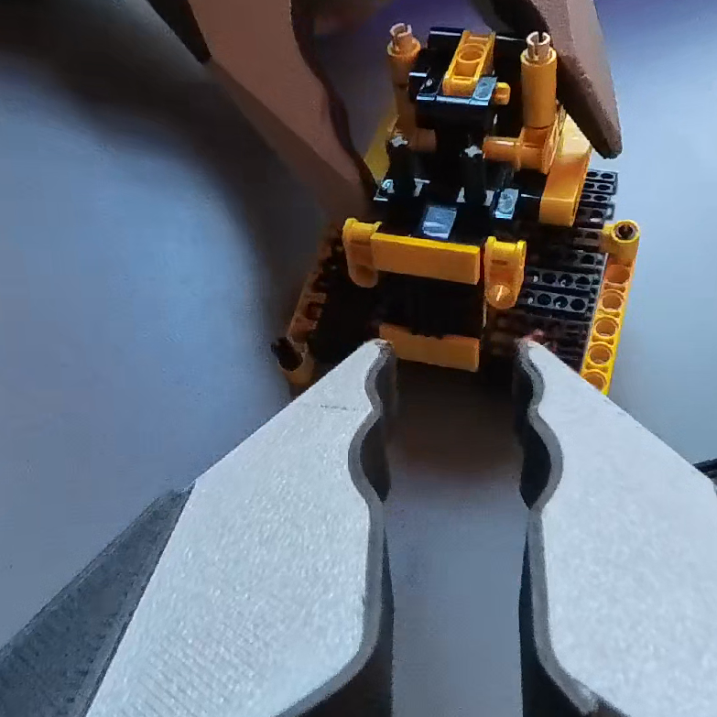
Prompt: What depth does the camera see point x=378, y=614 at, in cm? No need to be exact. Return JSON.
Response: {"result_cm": 8}

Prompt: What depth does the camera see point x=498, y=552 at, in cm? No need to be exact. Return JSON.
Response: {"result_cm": 17}

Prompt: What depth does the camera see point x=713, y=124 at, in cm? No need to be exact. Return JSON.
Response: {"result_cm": 25}

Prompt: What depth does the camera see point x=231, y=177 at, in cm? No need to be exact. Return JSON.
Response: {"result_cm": 25}

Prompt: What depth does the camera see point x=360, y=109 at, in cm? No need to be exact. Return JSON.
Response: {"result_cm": 27}

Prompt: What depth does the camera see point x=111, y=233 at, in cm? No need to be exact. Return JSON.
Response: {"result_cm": 24}

